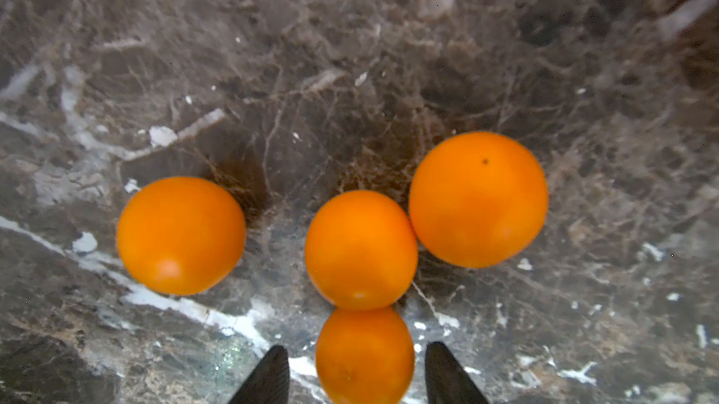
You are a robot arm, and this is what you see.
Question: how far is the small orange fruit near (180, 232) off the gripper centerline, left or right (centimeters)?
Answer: 4.7 left

